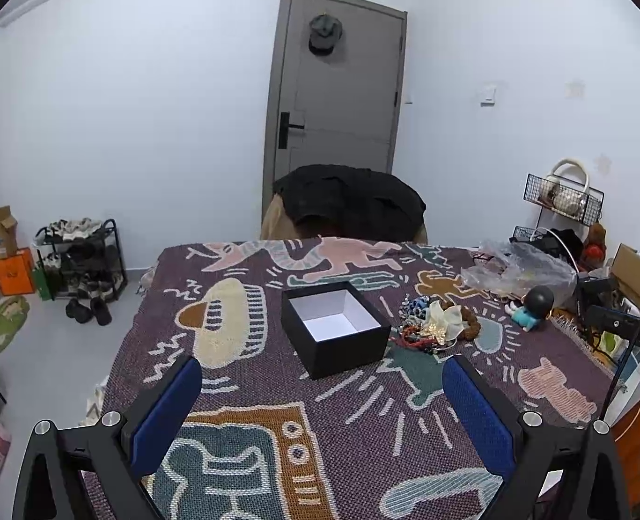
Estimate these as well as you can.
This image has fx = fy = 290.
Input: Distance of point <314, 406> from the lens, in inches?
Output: roughly 11.3 inches
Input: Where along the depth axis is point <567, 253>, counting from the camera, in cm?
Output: roughly 59.2 centimetres
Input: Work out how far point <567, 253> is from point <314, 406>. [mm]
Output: roughly 793 millimetres
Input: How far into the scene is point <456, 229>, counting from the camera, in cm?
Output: roughly 136.3 centimetres
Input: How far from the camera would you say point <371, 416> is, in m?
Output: roughly 0.278 metres
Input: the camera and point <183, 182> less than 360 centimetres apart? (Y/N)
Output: Y
